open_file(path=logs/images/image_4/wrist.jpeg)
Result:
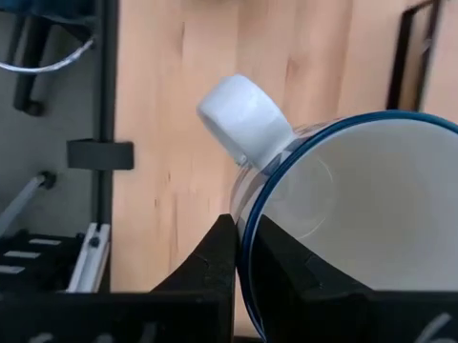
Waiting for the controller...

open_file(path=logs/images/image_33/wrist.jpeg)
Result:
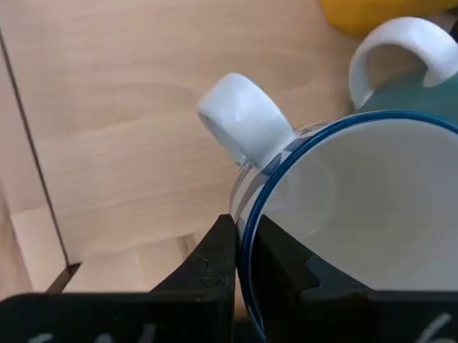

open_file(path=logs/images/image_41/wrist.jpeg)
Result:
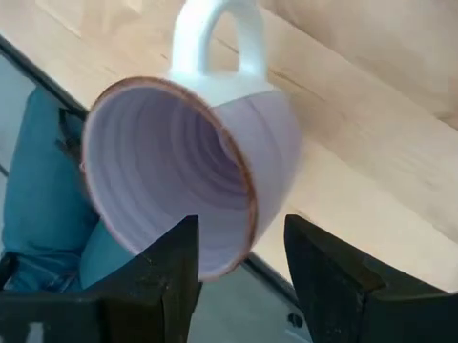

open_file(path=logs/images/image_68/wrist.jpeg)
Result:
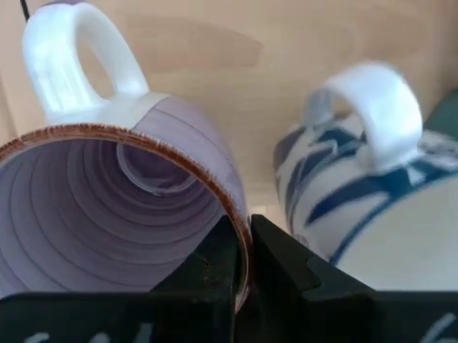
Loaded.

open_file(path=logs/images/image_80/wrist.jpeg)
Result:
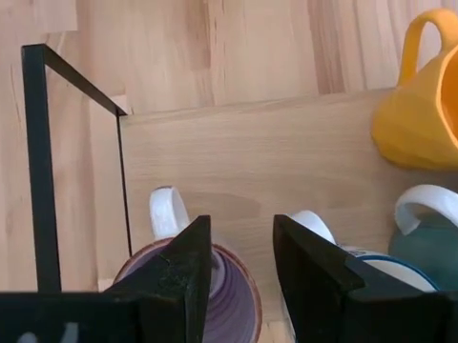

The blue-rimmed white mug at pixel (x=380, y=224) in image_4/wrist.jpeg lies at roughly 138mm from the camera.
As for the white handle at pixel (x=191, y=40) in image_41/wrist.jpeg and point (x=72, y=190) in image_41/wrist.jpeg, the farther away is point (x=72, y=190) in image_41/wrist.jpeg.
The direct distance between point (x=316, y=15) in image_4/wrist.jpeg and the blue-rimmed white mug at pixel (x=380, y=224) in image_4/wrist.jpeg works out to 202mm.
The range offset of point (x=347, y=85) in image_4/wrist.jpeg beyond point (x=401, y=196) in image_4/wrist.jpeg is 145mm.
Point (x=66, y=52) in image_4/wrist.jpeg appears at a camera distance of 990mm.
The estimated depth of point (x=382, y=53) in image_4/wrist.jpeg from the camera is 273mm.
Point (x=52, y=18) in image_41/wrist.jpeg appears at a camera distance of 256mm.
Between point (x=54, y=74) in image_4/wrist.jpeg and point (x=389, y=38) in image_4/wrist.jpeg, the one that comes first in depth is point (x=389, y=38) in image_4/wrist.jpeg.
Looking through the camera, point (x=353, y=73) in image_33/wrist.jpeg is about 208mm away.
